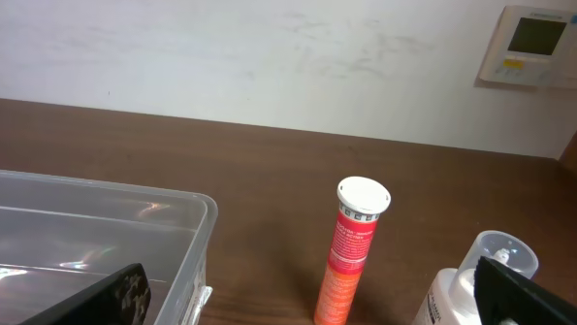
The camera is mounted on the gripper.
Where, left or right, would the white bottle at <447, 321> be in a top-bottom flipped copy of the picture?
right
Reading the image line by line, starting at the top like a page of text, which of the white bottle at <447, 321> or the orange Redoxon tube at <363, 194> comes later?
the white bottle
